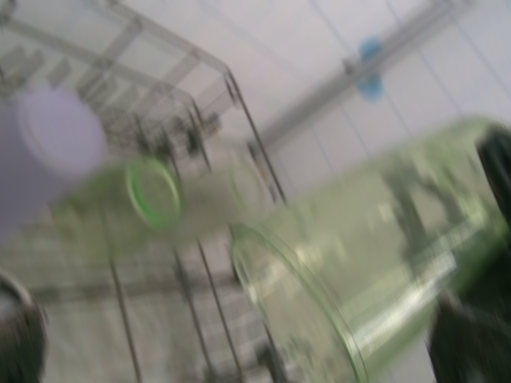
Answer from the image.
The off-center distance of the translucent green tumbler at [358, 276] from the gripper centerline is 4.4 cm to the right.
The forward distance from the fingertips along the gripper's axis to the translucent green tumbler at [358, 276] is 4.5 cm.
